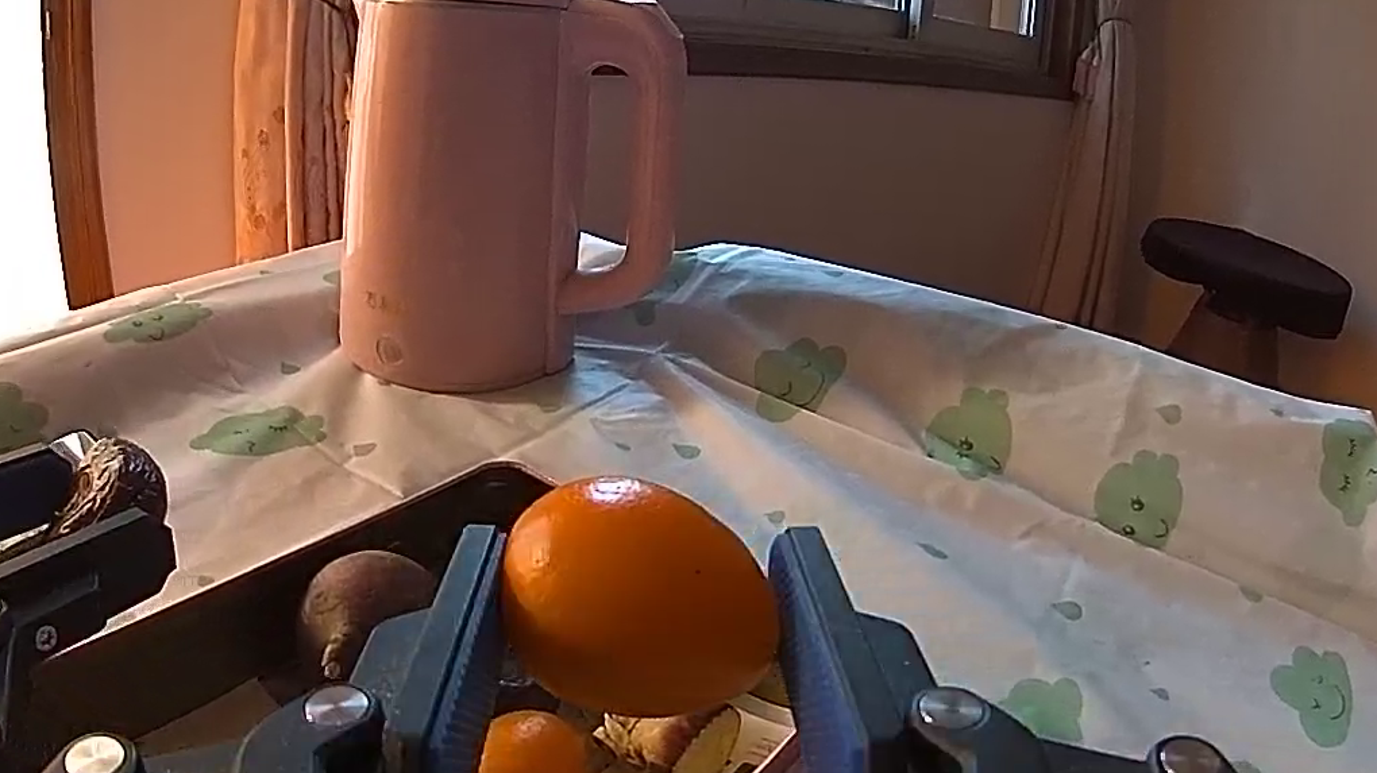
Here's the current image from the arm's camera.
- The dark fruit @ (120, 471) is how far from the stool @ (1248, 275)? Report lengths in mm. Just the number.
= 2061
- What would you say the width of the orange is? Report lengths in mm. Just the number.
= 36
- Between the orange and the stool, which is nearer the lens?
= orange
